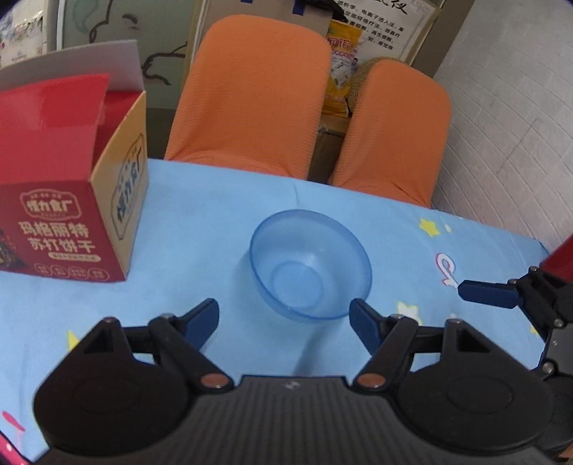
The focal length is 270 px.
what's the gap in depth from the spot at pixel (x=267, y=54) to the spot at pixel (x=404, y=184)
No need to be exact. 293 mm.
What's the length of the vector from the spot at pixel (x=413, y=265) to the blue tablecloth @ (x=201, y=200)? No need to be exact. 240 mm.
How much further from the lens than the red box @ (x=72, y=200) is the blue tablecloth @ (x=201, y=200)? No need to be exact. 141 mm.
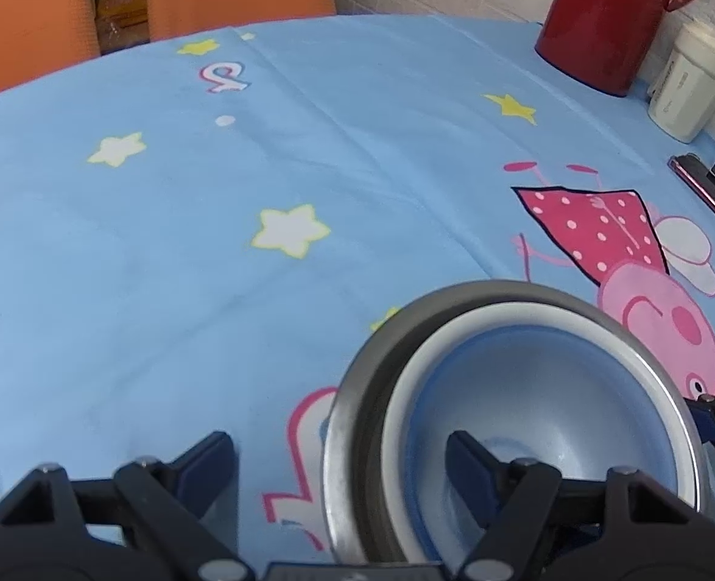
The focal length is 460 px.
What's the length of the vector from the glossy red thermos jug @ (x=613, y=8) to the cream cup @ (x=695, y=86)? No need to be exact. 128 mm.
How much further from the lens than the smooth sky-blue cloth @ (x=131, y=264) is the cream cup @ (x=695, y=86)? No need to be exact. 172 mm.
